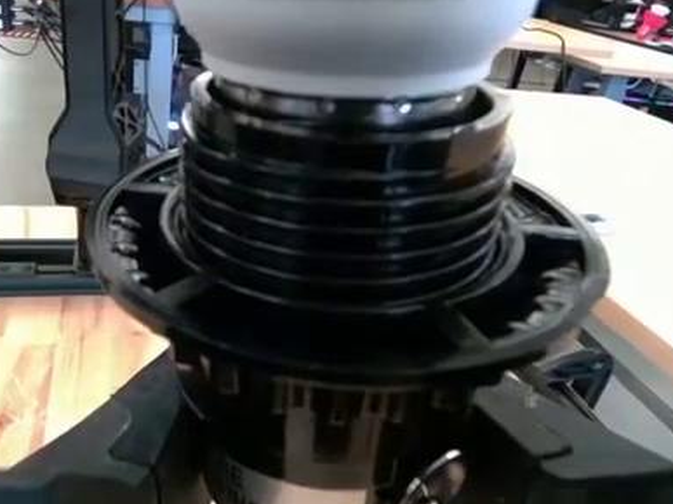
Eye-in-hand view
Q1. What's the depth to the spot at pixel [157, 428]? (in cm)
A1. roughly 6.1 cm

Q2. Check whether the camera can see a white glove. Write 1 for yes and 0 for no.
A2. 0

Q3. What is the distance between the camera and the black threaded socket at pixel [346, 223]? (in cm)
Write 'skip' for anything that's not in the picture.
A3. roughly 6.2 cm

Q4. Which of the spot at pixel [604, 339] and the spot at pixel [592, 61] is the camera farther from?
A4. the spot at pixel [592, 61]

